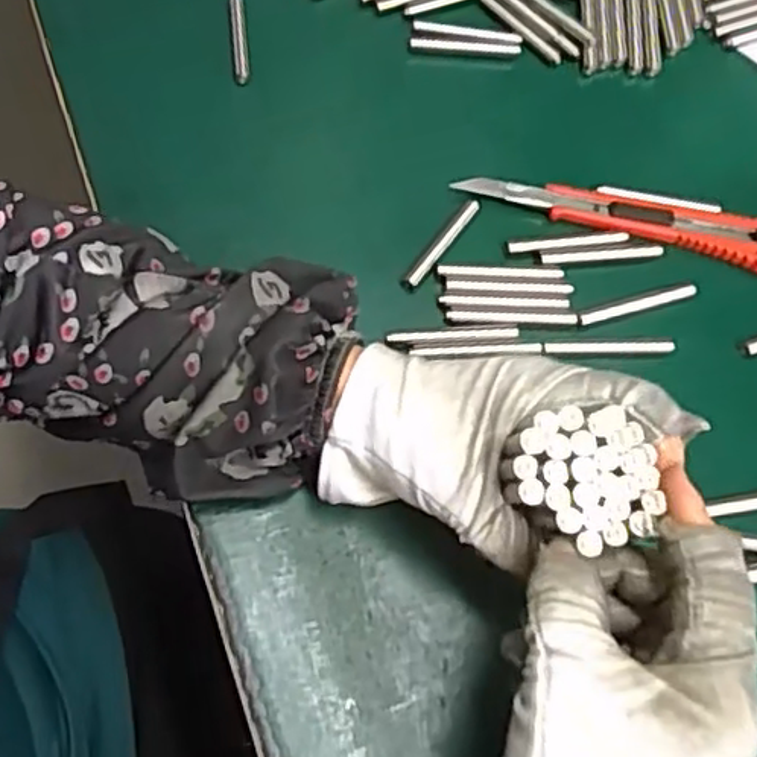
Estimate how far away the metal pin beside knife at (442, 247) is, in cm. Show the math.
Edges: (477, 199), (406, 289)
Actual span across the line of sight ≈ 5.4 cm
Apparent span = sqrt((477 - 406)^2 + (289 - 199)^2) = 115 px
Focal length ≈ 890 px
Depth = focal length * actual span / apparent span = 890 * 5.4 / 115 = 41.8 cm
